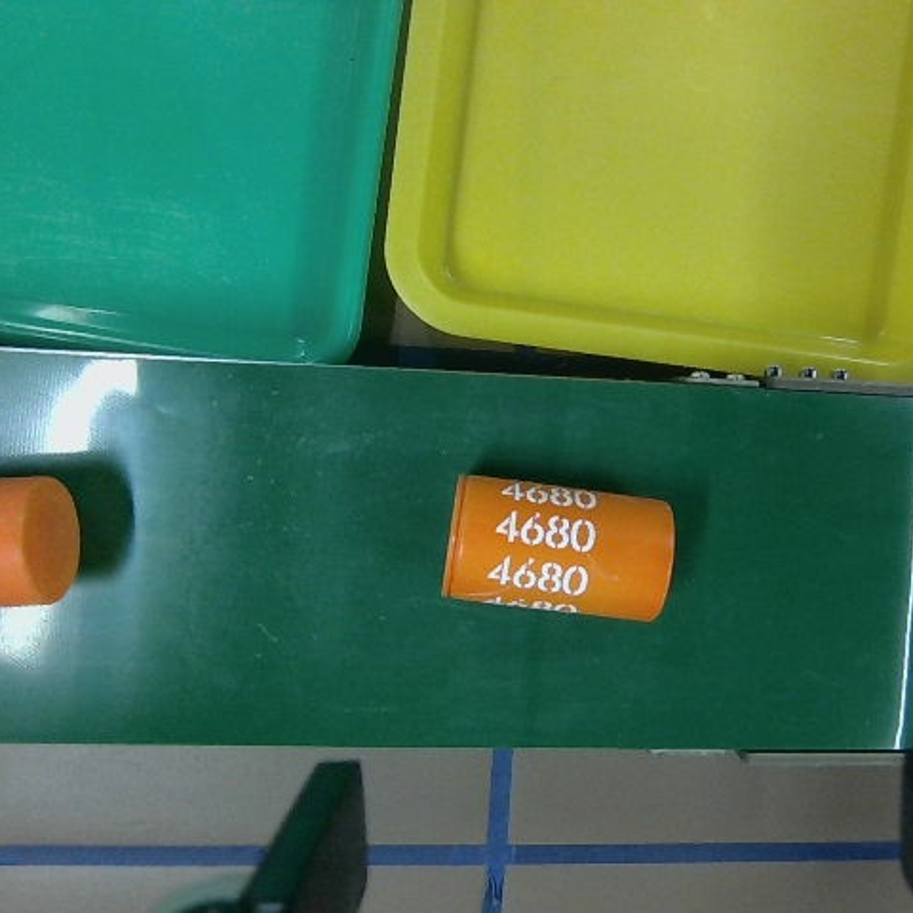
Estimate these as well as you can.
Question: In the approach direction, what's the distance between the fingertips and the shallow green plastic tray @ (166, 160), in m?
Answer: 0.245

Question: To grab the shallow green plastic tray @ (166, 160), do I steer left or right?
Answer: left

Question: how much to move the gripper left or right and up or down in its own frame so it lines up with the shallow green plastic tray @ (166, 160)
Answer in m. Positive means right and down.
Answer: (-0.186, -0.161)

